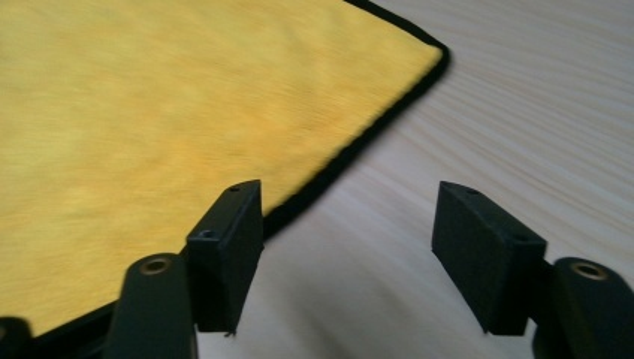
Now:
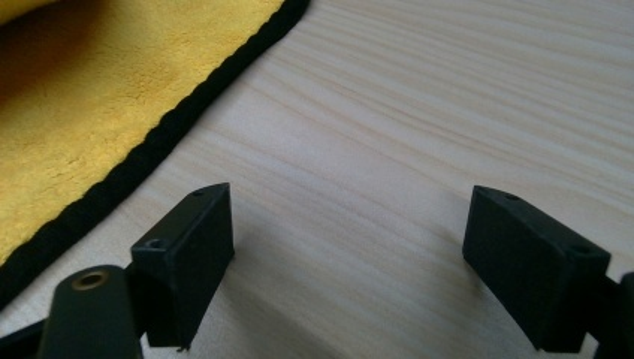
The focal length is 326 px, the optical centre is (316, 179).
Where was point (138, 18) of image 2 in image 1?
[310, 65]
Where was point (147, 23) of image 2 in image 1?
[317, 70]
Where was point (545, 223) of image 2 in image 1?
on the gripper
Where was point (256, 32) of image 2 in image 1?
[406, 89]
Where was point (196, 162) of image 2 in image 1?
[360, 189]
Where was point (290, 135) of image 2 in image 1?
[435, 179]
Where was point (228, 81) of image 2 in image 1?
[381, 126]
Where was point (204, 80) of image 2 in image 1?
[363, 123]
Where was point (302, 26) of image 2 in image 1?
[443, 88]
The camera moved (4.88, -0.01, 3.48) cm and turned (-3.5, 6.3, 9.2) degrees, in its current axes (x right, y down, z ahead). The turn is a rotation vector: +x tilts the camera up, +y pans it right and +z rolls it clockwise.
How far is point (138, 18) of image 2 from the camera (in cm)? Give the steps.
Match in image 1: (310, 65)
Lens distortion: small
Corrected for the turn = (310, 65) rotated by (3.5, -6.3, -9.2) degrees = (253, 46)
Disparity in x = 253 - 138 = 115 px
Pixels from centre = 253 - 316 = -63 px
Depth = (focal length × move right - pixels from centre × move ahead) / disparity = (326 × 4.88 - (-63) × 3.48) / 115 = (1590.88 - (-219.24)) / 115 = 1810.12 / 115 = 15.7 cm
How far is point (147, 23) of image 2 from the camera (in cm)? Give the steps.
Match in image 1: (317, 70)
Lens distortion: small
Corrected for the turn = (317, 70) rotated by (3.5, -6.3, -9.2) degrees = (261, 51)
Disparity in x = 261 - 147 = 114 px
Pixels from centre = 261 - 316 = -55 px
Depth = (focal length × move right - pixels from centre × move ahead) / disparity = (326 × 4.88 - (-55) × 3.48) / 114 = (1590.88 - (-191.4)) / 114 = 1782.28 / 114 = 15.6 cm
